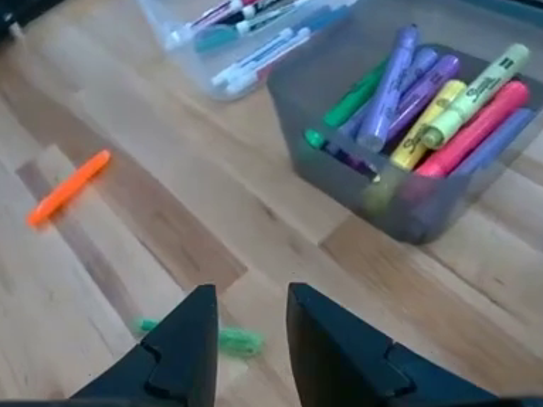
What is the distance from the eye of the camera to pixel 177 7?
505 millimetres

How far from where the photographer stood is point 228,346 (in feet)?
0.922

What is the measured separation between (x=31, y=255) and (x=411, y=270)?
0.279 meters

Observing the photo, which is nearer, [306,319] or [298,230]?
[306,319]

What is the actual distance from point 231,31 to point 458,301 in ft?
1.049

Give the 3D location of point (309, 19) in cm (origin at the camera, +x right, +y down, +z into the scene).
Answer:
(3.4, -17.2, 44.3)

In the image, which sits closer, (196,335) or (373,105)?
(196,335)

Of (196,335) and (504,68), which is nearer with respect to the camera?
(196,335)

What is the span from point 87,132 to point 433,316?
1.069ft

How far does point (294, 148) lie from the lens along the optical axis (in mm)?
327

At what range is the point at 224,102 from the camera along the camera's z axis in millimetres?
411

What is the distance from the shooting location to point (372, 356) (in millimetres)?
70

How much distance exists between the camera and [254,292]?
0.303 meters

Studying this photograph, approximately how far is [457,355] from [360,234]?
93 millimetres

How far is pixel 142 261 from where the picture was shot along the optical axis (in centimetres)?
32.6

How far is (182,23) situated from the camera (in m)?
0.489

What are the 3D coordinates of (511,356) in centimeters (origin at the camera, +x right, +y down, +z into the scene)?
(13.0, 8.5, 26.6)

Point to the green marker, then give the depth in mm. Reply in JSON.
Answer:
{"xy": [241, 342], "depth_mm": 280}
